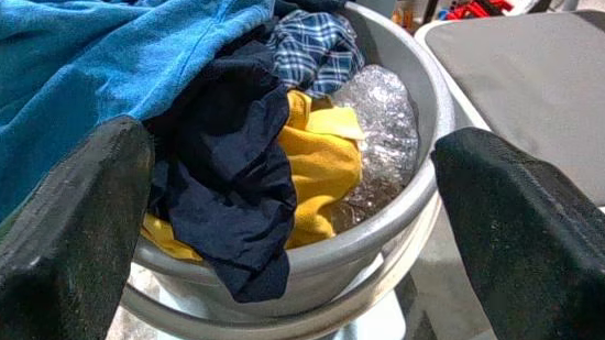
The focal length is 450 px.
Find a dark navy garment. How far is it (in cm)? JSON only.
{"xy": [222, 188], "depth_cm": 25.4}
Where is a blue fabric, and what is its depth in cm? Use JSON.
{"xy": [118, 19], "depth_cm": 25.3}
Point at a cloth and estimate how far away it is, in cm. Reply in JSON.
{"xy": [318, 56], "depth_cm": 34.6}
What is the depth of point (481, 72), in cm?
66.4
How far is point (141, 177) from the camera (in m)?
0.096
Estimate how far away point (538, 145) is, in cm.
55.8
